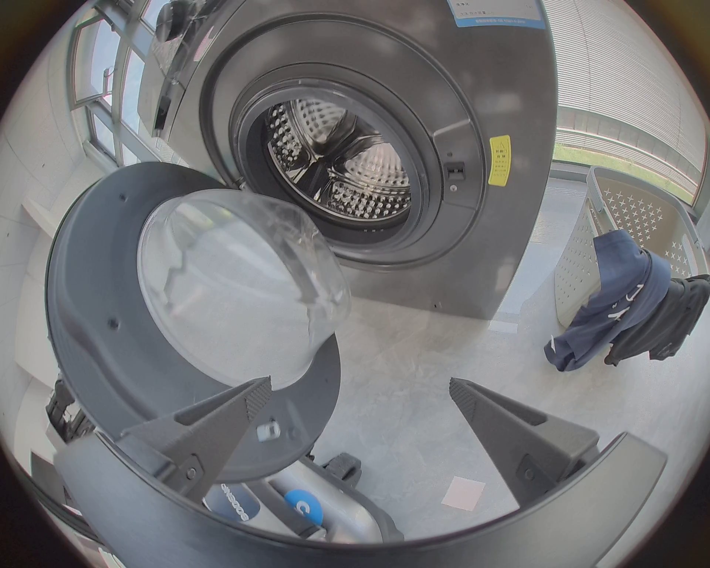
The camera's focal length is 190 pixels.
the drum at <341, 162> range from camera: 55.5 cm
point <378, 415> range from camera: 49.7 cm
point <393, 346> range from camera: 58.2 cm
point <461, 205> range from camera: 20.8 cm
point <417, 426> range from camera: 43.7 cm
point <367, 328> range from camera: 65.2 cm
